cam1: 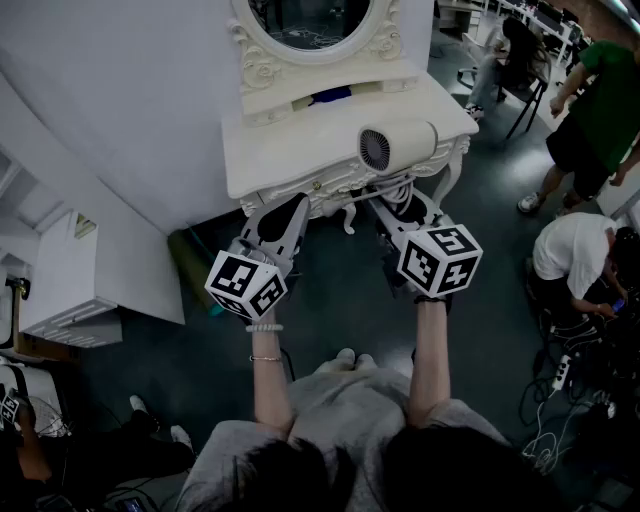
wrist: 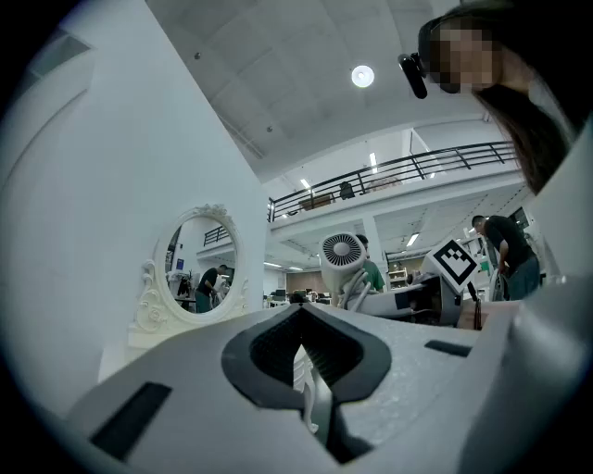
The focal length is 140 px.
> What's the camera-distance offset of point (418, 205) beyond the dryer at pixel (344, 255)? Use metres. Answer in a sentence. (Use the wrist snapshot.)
With the dryer at pixel (344, 255) set to zero depth, point (418, 205) sits at 1.98 meters.
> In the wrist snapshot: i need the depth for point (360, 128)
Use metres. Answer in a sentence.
The range from the camera to point (360, 128) is 3.26 meters.
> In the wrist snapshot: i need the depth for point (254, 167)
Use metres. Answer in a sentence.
The distance between the lens and point (254, 167) is 4.88 meters.
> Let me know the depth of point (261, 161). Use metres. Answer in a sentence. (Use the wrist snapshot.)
Measured from the camera, point (261, 161) is 4.71 meters away.
